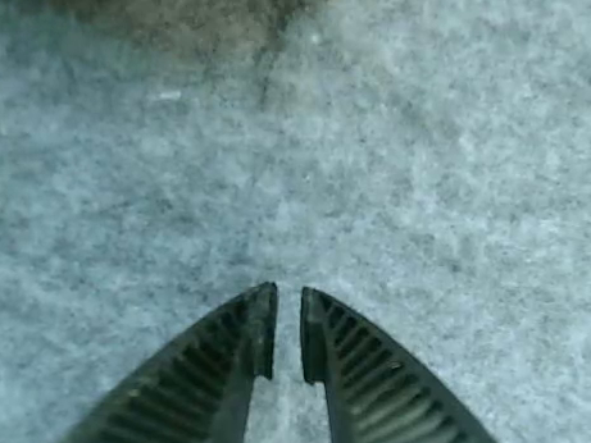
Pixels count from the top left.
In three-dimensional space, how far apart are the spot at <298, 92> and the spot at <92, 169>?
About 4.8 cm.
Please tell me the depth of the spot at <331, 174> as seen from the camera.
The spot at <331, 174> sits about 13.1 cm away.
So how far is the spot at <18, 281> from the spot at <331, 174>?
Just about 7.1 cm.
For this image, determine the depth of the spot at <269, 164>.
Roughly 13.1 cm from the viewpoint.
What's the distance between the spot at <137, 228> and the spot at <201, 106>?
I get 3.0 cm.
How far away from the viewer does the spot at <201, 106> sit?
Maybe 12.9 cm.
